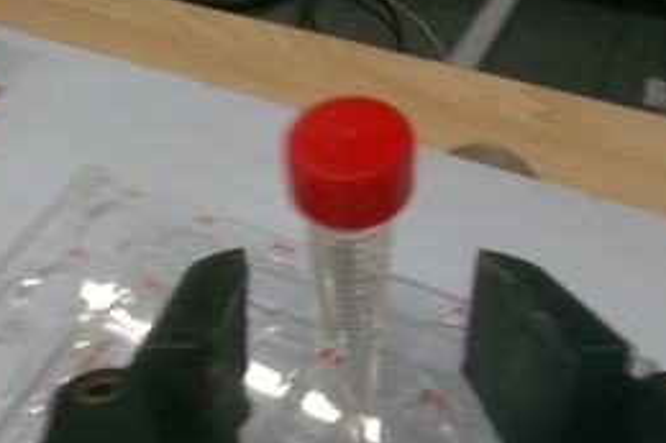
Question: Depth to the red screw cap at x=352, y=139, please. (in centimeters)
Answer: 8.5 centimeters.

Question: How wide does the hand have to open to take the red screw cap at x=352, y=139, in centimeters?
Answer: 1.8 centimeters.

